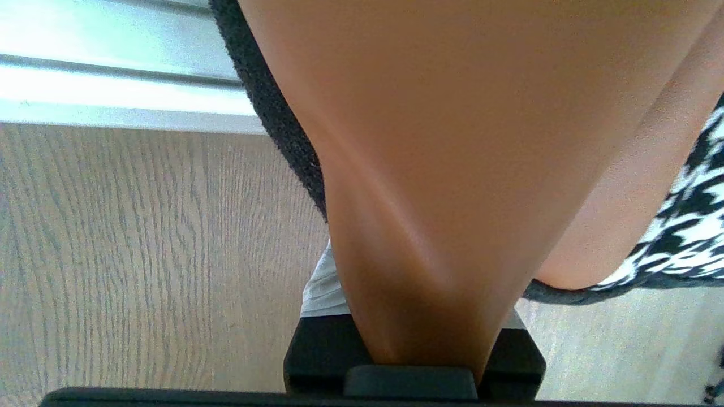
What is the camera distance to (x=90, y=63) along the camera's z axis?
10.54 inches

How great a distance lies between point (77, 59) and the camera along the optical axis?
26.5 centimetres

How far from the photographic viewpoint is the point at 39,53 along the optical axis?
10.07 inches

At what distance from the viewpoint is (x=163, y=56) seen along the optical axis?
279 millimetres
